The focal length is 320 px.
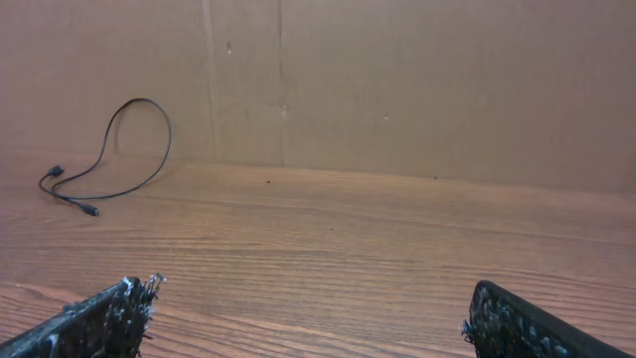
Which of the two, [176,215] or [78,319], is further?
[176,215]

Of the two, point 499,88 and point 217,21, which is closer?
point 499,88

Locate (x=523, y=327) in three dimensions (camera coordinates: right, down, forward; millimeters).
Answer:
(47, 34, 72)

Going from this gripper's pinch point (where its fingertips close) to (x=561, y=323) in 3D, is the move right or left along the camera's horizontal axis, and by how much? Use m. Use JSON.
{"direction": "right", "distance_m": 0.052}

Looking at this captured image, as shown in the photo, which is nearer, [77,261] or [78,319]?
[78,319]

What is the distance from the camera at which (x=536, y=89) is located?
1.714 ft

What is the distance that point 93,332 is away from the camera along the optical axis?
6.8 cm

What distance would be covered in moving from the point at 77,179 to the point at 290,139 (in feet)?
1.347

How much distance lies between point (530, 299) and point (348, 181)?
330 millimetres

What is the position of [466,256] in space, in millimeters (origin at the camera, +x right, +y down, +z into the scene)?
(190, 99, 402)

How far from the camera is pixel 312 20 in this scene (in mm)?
543

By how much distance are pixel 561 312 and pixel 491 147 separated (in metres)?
0.322

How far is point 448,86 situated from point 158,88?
1.804 ft

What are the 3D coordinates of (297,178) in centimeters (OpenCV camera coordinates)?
(-3.3, 0.2, 60.4)

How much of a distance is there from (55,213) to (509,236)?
0.670 meters

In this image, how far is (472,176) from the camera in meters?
0.600

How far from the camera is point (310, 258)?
39.9 centimetres

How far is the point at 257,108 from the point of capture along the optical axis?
2.044 ft

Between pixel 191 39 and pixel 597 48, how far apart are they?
67.0cm

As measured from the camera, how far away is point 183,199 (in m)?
0.532

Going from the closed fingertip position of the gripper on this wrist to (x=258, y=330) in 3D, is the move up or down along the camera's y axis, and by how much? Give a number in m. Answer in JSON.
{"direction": "down", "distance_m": 0.110}

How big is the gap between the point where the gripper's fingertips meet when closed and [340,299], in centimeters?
26.1

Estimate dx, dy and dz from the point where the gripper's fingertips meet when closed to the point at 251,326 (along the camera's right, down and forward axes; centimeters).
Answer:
(-6.0, 10.8, 21.3)

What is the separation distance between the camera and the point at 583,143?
544mm

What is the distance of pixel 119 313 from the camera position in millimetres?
76

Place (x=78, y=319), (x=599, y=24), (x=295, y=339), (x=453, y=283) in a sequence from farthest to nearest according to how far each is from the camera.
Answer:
1. (x=599, y=24)
2. (x=453, y=283)
3. (x=295, y=339)
4. (x=78, y=319)

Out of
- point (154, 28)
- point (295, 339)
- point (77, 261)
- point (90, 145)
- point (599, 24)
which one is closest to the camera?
point (295, 339)
